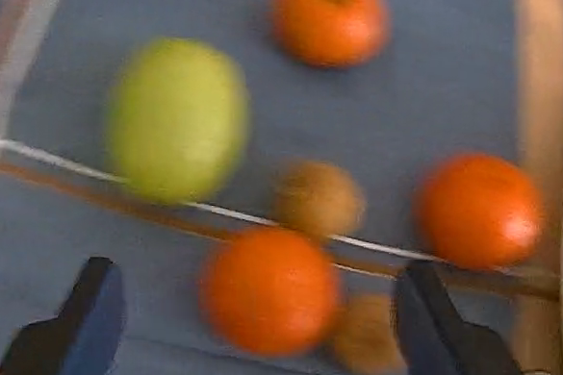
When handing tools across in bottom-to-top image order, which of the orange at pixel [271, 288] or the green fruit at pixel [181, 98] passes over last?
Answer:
the green fruit
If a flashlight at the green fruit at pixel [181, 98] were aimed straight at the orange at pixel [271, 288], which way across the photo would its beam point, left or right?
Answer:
right
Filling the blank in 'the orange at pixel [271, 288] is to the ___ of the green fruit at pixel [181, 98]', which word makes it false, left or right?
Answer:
left
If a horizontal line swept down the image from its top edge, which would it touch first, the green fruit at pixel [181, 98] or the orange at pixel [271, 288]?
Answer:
the green fruit
